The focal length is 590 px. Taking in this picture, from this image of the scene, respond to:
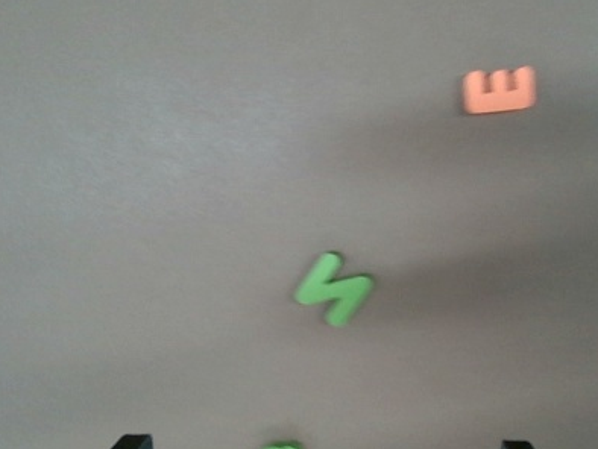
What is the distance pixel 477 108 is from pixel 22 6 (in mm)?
233

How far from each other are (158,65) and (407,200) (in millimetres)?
144

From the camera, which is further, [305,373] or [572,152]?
[305,373]

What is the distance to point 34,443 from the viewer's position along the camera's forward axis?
13.82 inches

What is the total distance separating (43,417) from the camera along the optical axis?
348 mm

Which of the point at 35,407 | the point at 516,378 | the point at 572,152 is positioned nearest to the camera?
the point at 572,152

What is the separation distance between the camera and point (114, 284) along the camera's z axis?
330 millimetres

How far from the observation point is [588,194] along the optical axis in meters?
0.29

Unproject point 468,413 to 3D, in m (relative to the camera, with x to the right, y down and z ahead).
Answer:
(0.095, 0.106, 0.317)

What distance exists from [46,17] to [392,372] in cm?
25.6

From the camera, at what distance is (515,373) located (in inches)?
12.22

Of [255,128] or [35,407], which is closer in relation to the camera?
[255,128]

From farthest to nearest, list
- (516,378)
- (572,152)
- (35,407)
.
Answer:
(35,407) → (516,378) → (572,152)

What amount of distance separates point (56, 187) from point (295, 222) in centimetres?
12.7

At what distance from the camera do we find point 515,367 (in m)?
0.31

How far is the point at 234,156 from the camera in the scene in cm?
31.2

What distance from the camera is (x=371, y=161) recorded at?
30.3 cm

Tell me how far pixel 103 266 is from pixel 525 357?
0.770 feet

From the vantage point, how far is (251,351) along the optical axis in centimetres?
32.7

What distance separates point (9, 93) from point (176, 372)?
0.17 metres

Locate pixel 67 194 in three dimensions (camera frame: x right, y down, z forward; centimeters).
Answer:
(-12.1, -1.5, 32.6)

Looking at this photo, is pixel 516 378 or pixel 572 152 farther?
pixel 516 378

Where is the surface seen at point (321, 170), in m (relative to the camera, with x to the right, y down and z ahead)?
(0.012, -0.028, 0.307)
